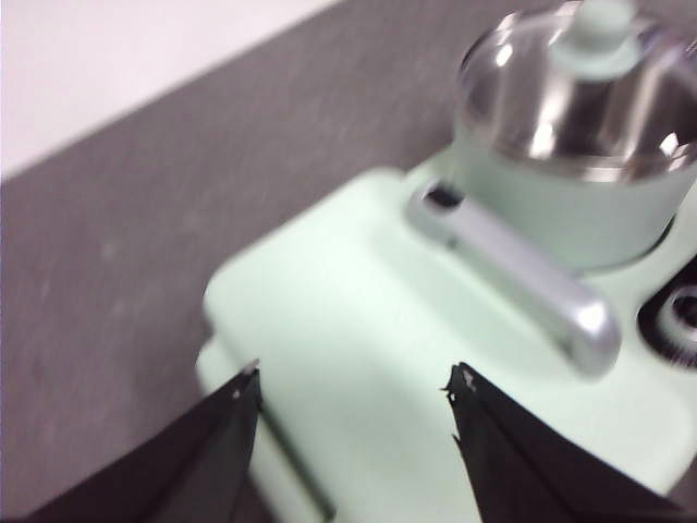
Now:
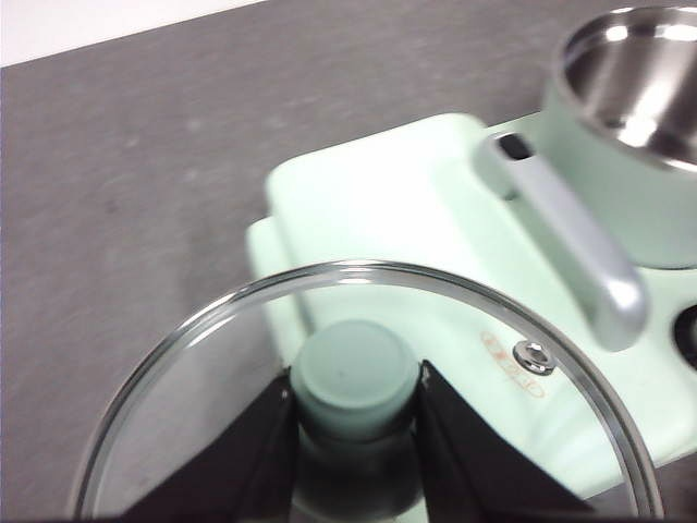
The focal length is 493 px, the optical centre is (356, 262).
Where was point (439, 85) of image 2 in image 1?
[346, 141]
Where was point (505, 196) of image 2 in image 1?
[446, 246]
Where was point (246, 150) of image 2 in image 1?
[171, 262]
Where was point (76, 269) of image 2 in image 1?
[18, 451]
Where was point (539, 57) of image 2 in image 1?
[432, 88]
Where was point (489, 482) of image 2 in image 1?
on the gripper
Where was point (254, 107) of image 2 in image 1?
[167, 214]
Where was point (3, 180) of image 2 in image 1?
out of view
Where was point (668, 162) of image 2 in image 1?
[592, 177]
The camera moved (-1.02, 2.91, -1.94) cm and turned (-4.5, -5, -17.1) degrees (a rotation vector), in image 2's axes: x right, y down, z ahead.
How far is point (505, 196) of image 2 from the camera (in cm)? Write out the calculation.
Match in image 1: (446, 246)
Lens distortion: small
Without the rotation = (446, 246) rotated by (4.5, 5, 17.1) degrees = (498, 241)
Shift in y = 241 - 196 = 45 px
Pixels from centre = 241 - 262 = -21 px
Depth = (focal length · move down - pixels from centre · move ahead) / shift = (493 · 2.91 - (-21) · (-1.94)) / 45 = (1434.63 - 40.74) / 45 = 1393.89 / 45 = 31.0 cm
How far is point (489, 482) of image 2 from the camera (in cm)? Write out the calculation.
Match in image 1: it moves with the camera, so can't triangulate
Depth ≈ 7.3 cm
